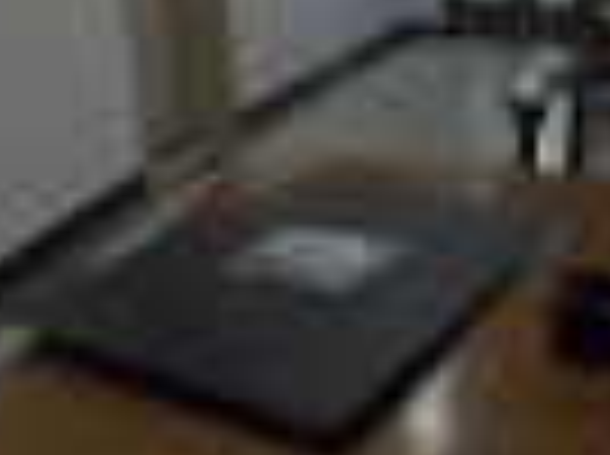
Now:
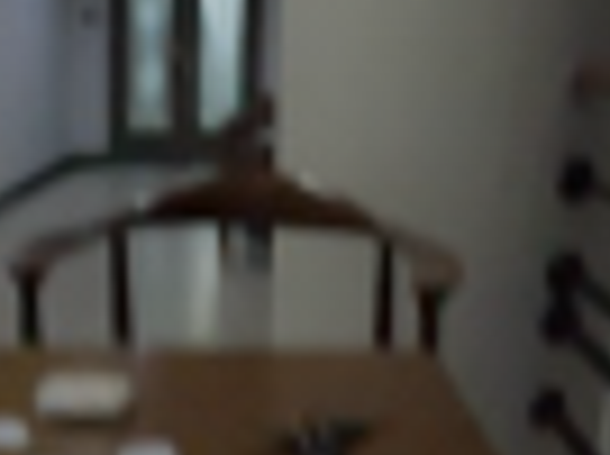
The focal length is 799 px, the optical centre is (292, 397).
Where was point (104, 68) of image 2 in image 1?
out of view
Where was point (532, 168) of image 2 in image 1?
out of view
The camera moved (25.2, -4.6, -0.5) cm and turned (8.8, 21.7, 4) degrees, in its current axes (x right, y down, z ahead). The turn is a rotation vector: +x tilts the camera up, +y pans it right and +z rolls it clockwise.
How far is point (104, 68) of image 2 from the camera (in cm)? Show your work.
In image 1: out of view, so can't triangulate
Depth ≈ 617.2 cm
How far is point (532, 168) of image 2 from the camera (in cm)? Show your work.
In image 1: out of view, so can't triangulate
Depth ≈ 141.8 cm
